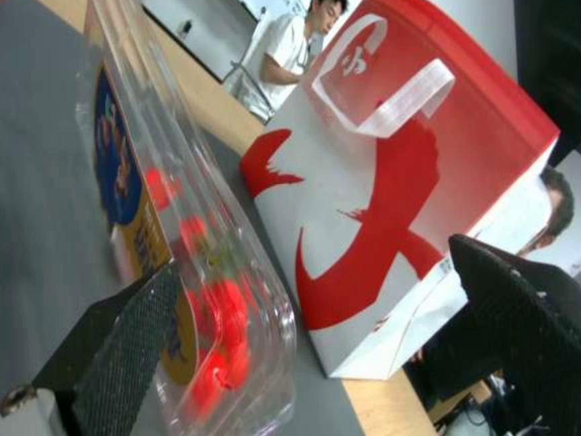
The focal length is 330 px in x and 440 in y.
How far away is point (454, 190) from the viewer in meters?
0.325

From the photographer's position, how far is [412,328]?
1.421 ft

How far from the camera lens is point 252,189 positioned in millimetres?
486

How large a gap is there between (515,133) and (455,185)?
0.199 ft

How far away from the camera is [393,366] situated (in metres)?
0.491

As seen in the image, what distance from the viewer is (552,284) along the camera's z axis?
0.085 meters

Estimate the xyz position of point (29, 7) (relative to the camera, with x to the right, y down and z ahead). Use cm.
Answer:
(-22.6, -13.6, 28.0)

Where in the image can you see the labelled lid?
[121, 179]

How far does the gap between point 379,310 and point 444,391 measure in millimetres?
1093

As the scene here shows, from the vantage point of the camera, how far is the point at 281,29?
7.096 ft

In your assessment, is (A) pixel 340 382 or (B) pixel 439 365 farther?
(B) pixel 439 365

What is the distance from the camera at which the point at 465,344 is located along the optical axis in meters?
1.201

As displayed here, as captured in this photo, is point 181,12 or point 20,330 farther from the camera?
point 181,12

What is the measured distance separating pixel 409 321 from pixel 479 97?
0.684ft

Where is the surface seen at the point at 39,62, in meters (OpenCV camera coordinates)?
(-0.196, -0.091, 0.252)

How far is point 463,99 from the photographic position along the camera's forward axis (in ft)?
1.082

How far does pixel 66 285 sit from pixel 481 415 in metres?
2.135

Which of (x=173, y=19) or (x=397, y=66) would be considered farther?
(x=173, y=19)
